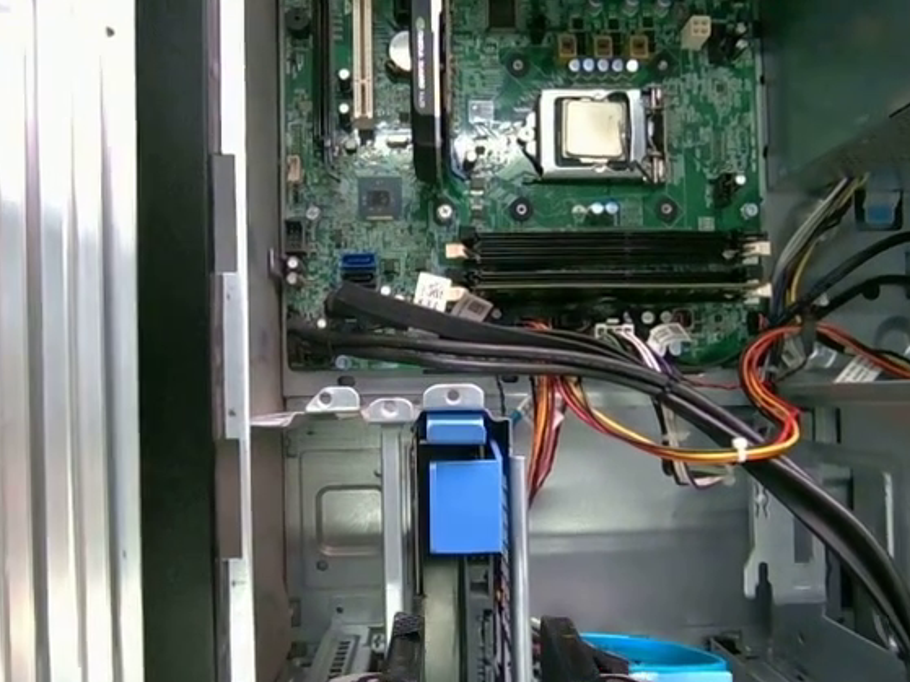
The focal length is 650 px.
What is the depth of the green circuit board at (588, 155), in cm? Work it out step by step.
True span ≈ 24.2 cm
Edges: (285, 155), (757, 155)
Apparent span = 757 − 285 = 472 px
Distance = focal length × true span / apparent span = 650 × 24.2 / 472 = 33.3 cm
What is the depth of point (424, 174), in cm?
29.3
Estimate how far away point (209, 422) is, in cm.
16.4
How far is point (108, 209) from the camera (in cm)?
33.7
